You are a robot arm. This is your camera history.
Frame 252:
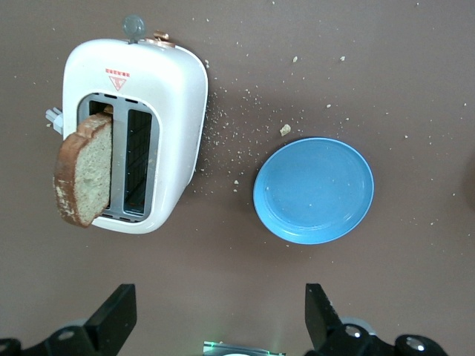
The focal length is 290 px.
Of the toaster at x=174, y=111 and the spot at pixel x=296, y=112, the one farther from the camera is the spot at pixel x=296, y=112.
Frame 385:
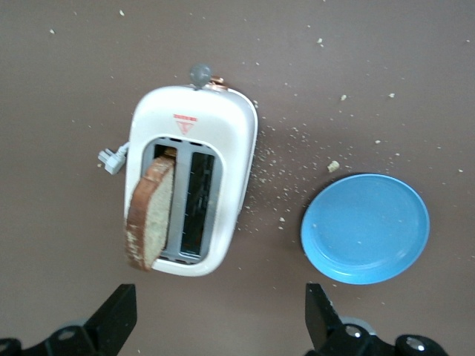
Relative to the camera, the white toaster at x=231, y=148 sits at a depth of 29.7 cm.
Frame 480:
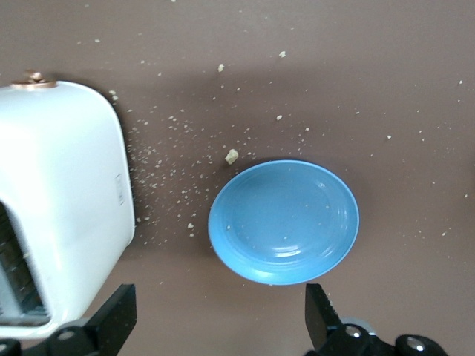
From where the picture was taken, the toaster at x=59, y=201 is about 23.1 cm away.
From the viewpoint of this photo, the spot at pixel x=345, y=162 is 36.4 cm away.
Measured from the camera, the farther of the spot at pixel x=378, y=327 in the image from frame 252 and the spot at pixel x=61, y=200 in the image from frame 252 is the spot at pixel x=378, y=327 in the image from frame 252.
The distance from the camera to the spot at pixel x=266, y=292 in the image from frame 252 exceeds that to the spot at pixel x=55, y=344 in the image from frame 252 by 50.4 cm.
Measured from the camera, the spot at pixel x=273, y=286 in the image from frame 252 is 59.5 cm away.
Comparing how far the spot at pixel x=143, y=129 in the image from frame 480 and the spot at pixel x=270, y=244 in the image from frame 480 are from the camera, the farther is the spot at pixel x=270, y=244 in the image from frame 480.
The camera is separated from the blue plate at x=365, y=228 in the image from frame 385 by 47.7 cm.
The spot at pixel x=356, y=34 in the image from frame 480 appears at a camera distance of 30.0 cm.
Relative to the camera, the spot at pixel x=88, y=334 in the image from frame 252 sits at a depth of 11.0 cm.
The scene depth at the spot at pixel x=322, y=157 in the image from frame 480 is 36.2 cm.
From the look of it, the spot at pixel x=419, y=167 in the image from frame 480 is 36.4 cm from the camera.
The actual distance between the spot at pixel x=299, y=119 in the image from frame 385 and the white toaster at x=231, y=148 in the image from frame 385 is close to 18.3 cm.
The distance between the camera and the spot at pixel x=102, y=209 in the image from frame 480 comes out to 29.9 cm.
